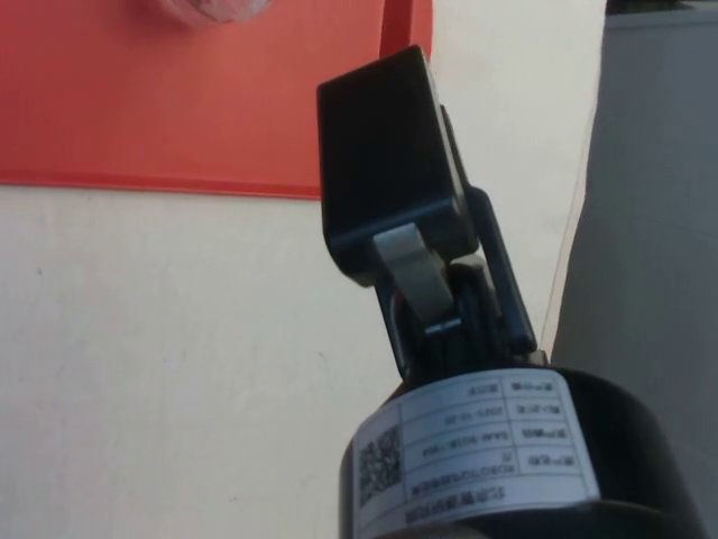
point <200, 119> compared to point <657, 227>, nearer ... point <200, 119>
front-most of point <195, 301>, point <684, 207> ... point <195, 301>
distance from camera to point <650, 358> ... 140 centimetres
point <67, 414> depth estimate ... 57 centimetres
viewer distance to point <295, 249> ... 62 centimetres
